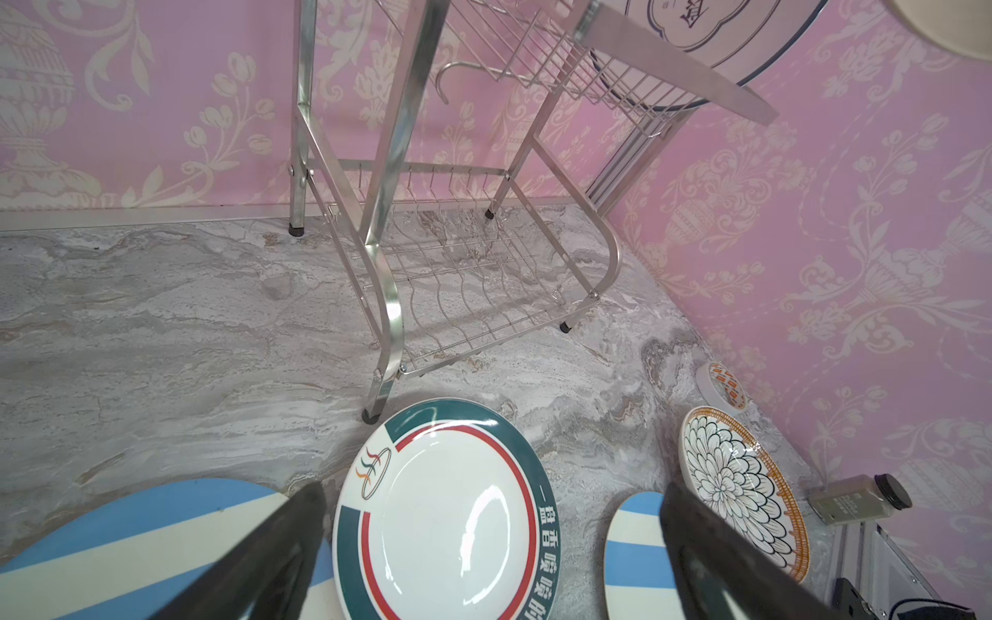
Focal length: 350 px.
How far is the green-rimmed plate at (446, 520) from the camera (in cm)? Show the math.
True size ≈ 20.0 cm
Edge pixels: (337, 509), (556, 509)
Apparent size = 556 − 337 = 219 px
Depth = focal length × true size ÷ apparent size = 350 × 20.0 ÷ 219 = 32.0 cm
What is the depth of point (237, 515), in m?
0.247
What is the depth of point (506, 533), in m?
0.326
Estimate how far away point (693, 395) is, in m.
0.590
